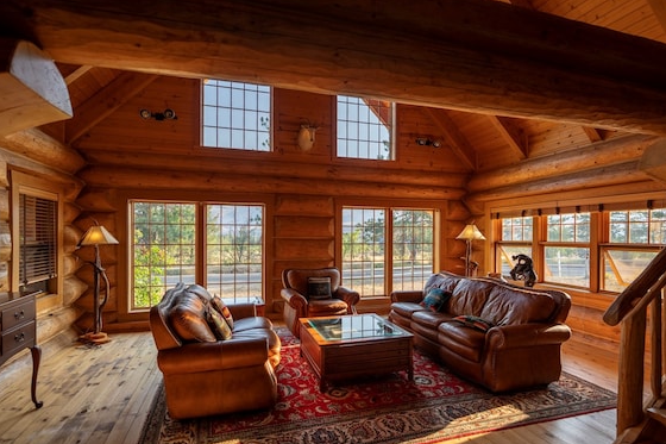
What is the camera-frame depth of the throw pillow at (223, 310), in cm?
376.3
